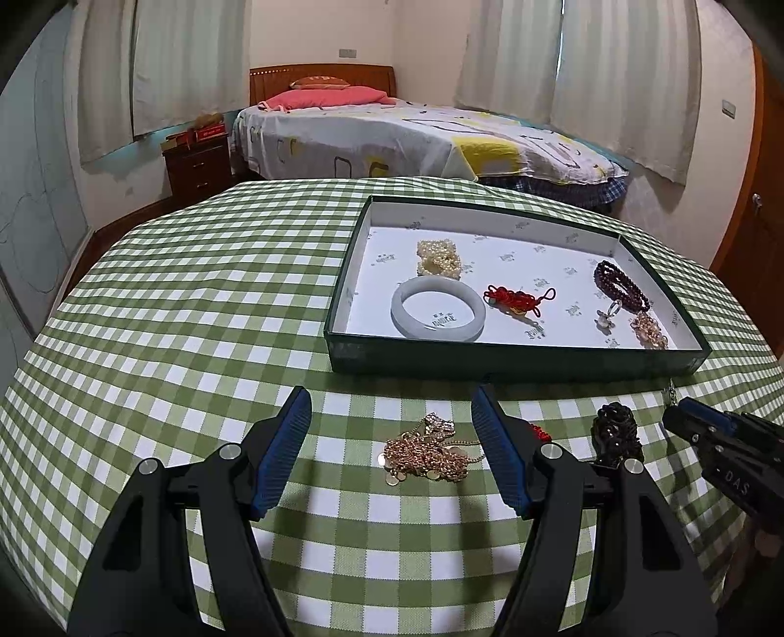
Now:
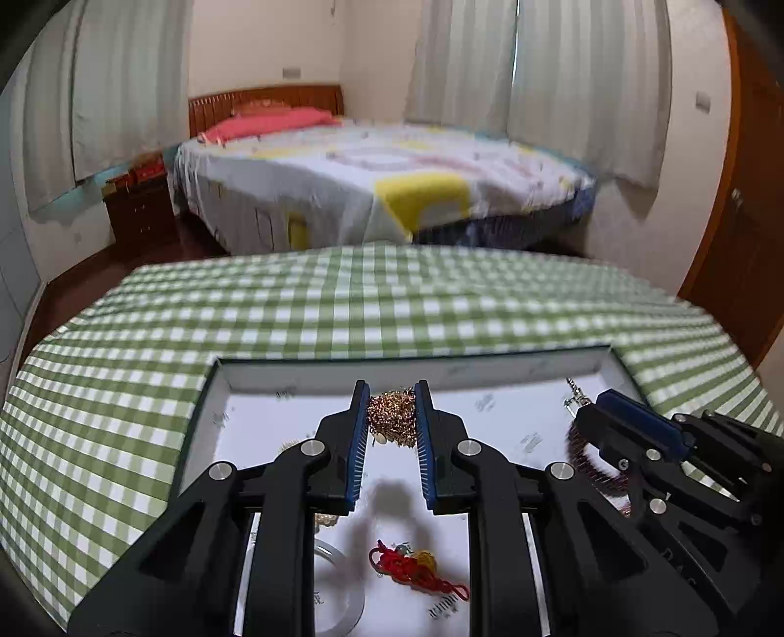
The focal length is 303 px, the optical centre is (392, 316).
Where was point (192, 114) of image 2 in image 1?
[253, 84]
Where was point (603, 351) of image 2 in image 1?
[616, 238]
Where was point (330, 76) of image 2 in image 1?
[383, 60]
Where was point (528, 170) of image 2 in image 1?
[567, 153]
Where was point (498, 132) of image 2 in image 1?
[541, 123]
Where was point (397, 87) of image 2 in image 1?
[448, 74]
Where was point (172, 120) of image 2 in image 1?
[232, 88]
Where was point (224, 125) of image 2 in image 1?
[285, 95]
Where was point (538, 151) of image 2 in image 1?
[577, 141]
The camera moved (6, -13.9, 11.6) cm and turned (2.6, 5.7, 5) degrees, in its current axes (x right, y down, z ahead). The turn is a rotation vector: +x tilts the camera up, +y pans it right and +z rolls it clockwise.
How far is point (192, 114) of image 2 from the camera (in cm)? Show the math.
In image 1: (253, 84)
Lens distortion: too large to triangulate
Depth ≈ 139.4 cm
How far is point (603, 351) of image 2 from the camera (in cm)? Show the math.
In image 1: (616, 238)
Lens distortion: too large to triangulate
Depth ≈ 21.9 cm
